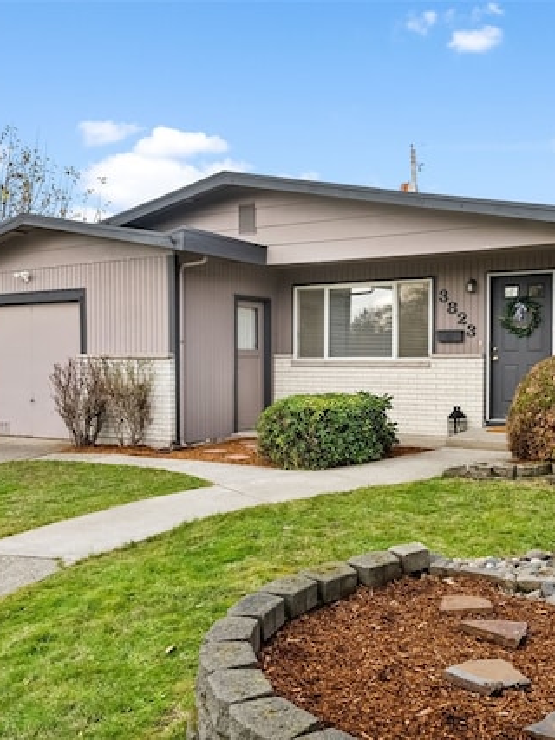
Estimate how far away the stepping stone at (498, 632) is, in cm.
296.9
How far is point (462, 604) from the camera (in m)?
3.360
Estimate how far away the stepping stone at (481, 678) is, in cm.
248.4
